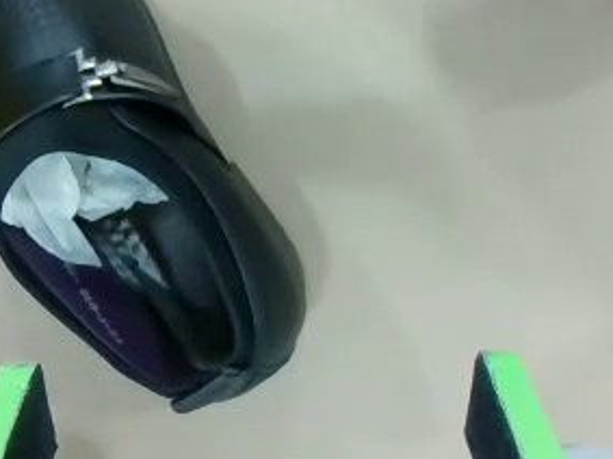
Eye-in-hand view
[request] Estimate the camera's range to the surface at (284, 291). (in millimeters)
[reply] 296 millimeters
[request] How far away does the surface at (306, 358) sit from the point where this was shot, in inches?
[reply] 14.2 inches
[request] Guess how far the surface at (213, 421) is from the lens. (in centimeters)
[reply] 37.2 centimeters
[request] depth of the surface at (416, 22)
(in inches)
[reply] 12.6 inches
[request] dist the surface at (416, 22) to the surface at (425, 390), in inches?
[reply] 6.5 inches
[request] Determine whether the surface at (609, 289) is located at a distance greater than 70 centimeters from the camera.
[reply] no
